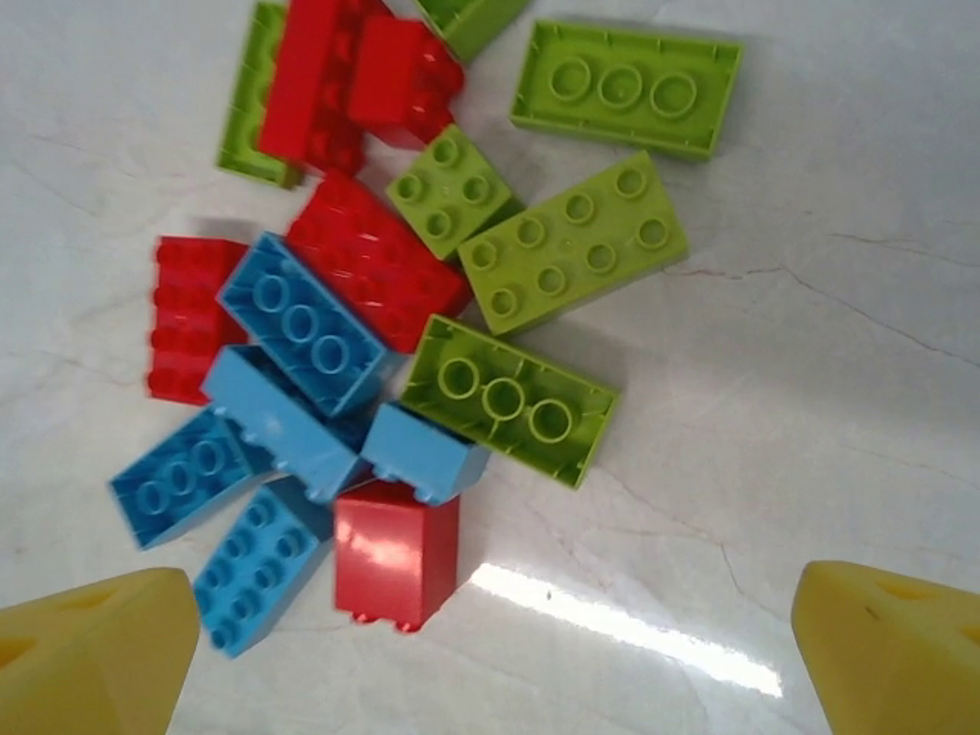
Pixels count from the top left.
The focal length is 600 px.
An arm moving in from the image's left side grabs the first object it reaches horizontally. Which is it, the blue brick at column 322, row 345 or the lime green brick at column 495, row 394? The blue brick.
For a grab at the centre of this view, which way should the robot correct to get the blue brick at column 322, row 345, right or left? Left.
